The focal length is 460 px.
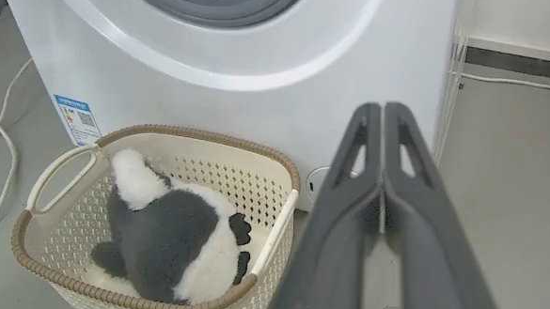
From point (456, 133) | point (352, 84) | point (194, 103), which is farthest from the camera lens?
point (456, 133)

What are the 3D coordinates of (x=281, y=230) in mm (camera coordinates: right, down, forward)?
(9, 82, 532)

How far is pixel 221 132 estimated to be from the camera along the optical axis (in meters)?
0.67

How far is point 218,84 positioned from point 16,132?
546 mm

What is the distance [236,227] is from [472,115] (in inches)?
20.78

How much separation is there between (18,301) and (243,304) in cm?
35.5

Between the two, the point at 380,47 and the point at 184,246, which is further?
the point at 184,246

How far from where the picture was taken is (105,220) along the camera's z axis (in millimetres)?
718

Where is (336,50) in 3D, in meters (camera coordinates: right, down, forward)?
(0.065, -0.114, 0.495)

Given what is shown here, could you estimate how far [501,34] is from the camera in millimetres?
908

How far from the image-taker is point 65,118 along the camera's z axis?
82.7 centimetres

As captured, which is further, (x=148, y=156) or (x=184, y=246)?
(x=148, y=156)

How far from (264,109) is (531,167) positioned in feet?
1.63

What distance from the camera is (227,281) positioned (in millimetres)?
612

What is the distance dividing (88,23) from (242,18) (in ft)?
0.73

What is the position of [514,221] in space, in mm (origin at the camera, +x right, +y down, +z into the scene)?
(372, 109, 690)

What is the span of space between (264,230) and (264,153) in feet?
0.36

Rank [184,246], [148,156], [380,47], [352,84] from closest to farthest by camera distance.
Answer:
1. [380,47]
2. [352,84]
3. [184,246]
4. [148,156]

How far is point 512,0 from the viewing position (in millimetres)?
849

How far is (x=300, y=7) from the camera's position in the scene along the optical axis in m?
0.49

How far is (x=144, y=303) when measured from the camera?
0.51 m

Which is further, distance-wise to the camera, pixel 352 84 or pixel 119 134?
pixel 119 134

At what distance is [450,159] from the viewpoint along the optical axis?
2.621 feet
